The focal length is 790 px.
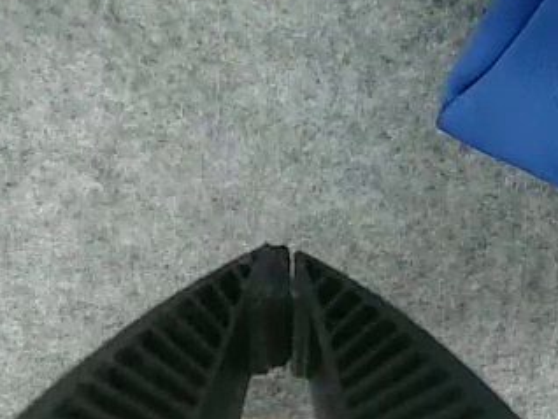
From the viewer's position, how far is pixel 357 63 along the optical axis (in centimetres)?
22.0

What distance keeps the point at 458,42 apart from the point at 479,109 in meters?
0.04

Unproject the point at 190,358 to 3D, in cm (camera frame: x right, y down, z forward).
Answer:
(-1.2, 2.0, 10.9)

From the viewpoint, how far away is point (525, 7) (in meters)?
0.17

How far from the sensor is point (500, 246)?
0.790 feet

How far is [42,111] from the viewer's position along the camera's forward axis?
0.23 metres

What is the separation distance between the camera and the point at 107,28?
22.2 cm

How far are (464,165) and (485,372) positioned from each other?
74 millimetres

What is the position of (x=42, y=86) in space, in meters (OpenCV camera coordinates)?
(-0.067, -0.035, 0.231)

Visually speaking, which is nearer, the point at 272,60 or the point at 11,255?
the point at 272,60

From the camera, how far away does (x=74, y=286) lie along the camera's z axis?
25.7 centimetres

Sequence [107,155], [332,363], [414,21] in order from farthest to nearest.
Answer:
[107,155]
[414,21]
[332,363]

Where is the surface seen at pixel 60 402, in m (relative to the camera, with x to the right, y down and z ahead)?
(-0.025, 0.022, 0.098)

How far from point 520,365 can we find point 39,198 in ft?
0.53

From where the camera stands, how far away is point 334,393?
10.1cm

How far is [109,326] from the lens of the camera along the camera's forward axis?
262 millimetres

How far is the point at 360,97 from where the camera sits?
0.22m

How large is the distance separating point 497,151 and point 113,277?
13.1 centimetres

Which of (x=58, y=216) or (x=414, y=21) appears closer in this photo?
(x=414, y=21)

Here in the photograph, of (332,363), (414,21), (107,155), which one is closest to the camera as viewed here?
(332,363)

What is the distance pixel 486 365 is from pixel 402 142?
0.08 m

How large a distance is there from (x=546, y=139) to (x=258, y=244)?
0.10m

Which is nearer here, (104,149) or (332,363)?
(332,363)
